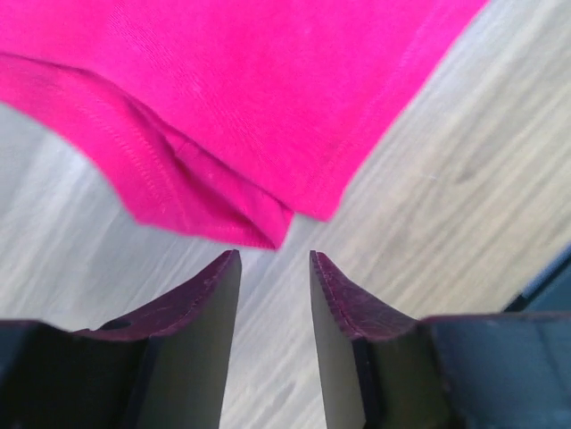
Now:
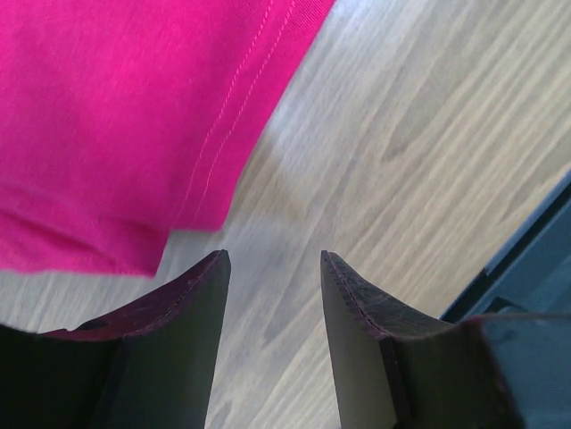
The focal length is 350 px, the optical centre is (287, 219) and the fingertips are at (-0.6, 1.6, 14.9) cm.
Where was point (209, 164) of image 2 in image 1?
[336, 166]
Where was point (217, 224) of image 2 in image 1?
[325, 216]
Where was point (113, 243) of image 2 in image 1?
[267, 219]
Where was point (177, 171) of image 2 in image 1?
[317, 168]
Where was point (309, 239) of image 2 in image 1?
[388, 241]
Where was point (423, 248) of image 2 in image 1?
[475, 261]
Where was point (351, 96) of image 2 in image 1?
[439, 129]
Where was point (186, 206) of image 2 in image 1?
[312, 197]
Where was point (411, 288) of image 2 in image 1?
[460, 296]
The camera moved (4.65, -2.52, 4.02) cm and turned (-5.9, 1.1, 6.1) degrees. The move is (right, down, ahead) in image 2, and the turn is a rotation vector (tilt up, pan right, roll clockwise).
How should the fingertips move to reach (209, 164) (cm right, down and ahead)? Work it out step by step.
Match in image 1: (336, 166)
Lens distortion: small
Corrected for the turn = (336, 166) rotated by (5.9, -1.1, -6.1) degrees = (322, 124)
Disparity in x = 322 − 209 = 113 px
Pixels from centre = 322 − 287 = 35 px
Depth = (focal length × move right − pixels from centre × move ahead) / disparity = (350 × 4.65 − 35 × 4.02) / 113 = (1627.5 − 140.7) / 113 = 1486.8 / 113 = 13.2 cm
Right of the camera = (x − centre x) × depth / focal length = (209 − 287) × 13.2 / 350 = -2.9 cm
Down from the camera = (y − centre y) × depth / focal length = (164 − 219) × 13.2 / 350 = -2.1 cm
From the fingertips = (right, down, depth) − fingertips = (-2.9, -2.1, 13.2) − (-0.6, 1.6, 14.9) = (-2.3, -3.7, -1.7) cm
If I closed now, would that point be between the fingertips? no
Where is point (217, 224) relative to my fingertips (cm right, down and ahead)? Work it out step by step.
Match in image 1: (325, 216)
Lens distortion: small
Corrected for the turn = (325, 216) rotated by (5.9, -1.1, -6.1) degrees = (316, 176)
Disparity in x = 316 − 217 = 99 px
Pixels from centre = 316 − 287 = 29 px
Depth = (focal length × move right − pixels from centre × move ahead) / disparity = (350 × 4.65 − 29 × 4.02) / 99 = (1627.5 − 116.58) / 99 = 1510.92 / 99 = 15.3 cm
Right of the camera = (x − centre x) × depth / focal length = (217 − 287) × 15.3 / 350 = -3.1 cm
Down from the camera = (y − centre y) × depth / focal length = (224 − 219) × 15.3 / 350 = 0.2 cm
From the fingertips = (right, down, depth) − fingertips = (-3.1, 0.2, 15.3) − (-0.6, 1.6, 14.9) = (-2.5, -1.4, 0.4) cm
If I closed now, would that point be between the fingertips? maybe
